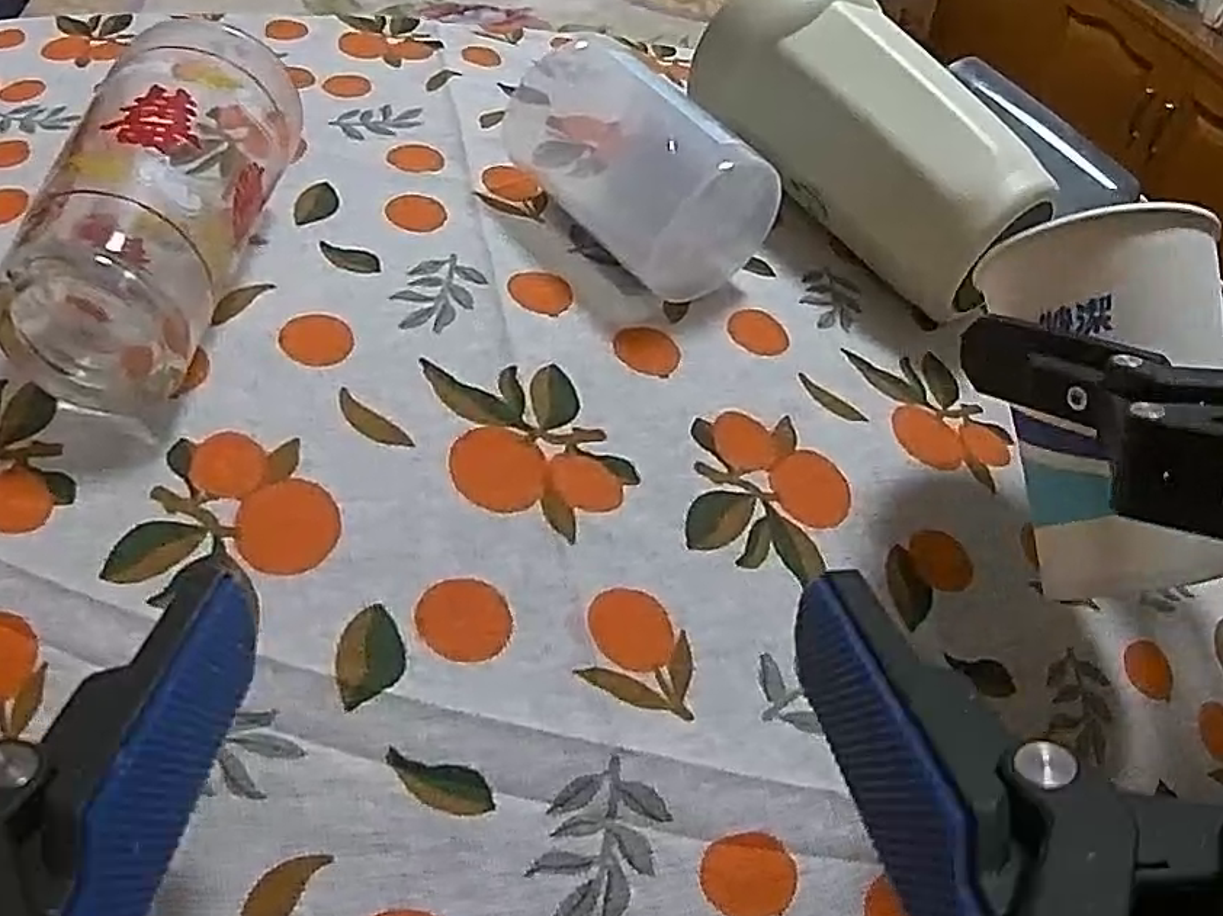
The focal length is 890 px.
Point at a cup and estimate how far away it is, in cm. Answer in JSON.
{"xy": [663, 186], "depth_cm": 25.8}
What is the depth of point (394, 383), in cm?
23.6
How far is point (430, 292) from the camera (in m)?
0.266
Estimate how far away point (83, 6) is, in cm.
95.1
